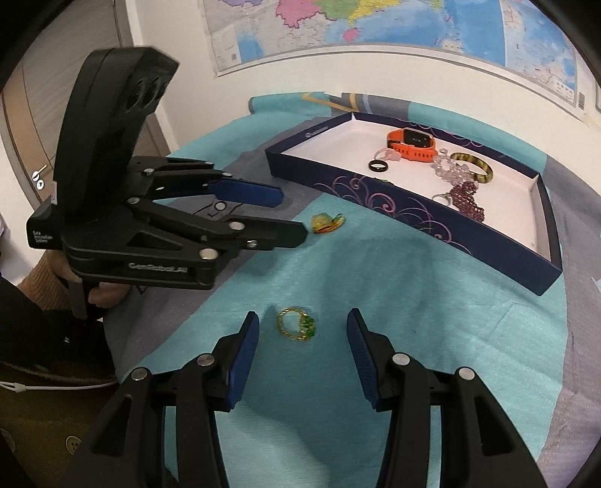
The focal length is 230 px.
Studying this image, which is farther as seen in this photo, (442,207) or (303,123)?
(303,123)

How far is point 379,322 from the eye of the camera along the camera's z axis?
4.91 inches

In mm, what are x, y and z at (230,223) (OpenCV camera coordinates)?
(-37, -19, 114)

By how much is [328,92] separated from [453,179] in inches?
13.77

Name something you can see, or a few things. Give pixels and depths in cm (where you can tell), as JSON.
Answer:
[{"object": "black ring", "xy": [378, 166]}, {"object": "gold bangle", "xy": [475, 167]}, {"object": "orange watch", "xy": [413, 144]}, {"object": "dark blue tray", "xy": [431, 222], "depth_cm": 15.0}, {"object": "yellow-green pendant", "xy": [325, 223], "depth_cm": 17.6}]

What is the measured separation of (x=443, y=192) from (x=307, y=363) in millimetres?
199

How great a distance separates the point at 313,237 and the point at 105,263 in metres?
0.142

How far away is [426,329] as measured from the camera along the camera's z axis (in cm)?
11.5

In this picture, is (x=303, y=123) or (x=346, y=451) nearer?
(x=346, y=451)

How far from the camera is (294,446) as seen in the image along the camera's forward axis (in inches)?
3.38

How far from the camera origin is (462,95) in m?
0.230

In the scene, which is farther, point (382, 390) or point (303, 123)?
point (303, 123)

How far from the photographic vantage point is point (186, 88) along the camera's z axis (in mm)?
709

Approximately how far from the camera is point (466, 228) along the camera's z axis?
0.130m

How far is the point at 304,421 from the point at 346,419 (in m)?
0.021

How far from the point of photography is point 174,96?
0.810 m

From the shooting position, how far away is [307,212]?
0.199 meters

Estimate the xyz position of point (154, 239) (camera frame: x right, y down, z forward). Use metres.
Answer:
(-0.064, -0.009, 0.085)
